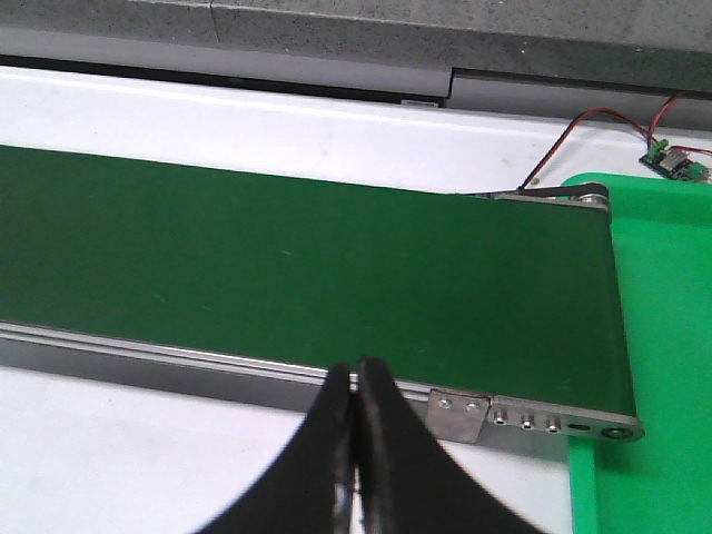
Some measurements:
Pixel [88, 26] sits 0.540 m from the camera.
The estimated depth of pixel [685, 312] from the camera is 0.406 m.
In this photo, of pixel [169, 328] and pixel [696, 124], the more distant one is pixel [696, 124].
The depth of pixel [179, 466] is 0.347 m.
Straight-line distance, pixel [169, 328] to pixel [518, 116]: 0.393 m.
Pixel [518, 116] is at a depth of 0.544 m.
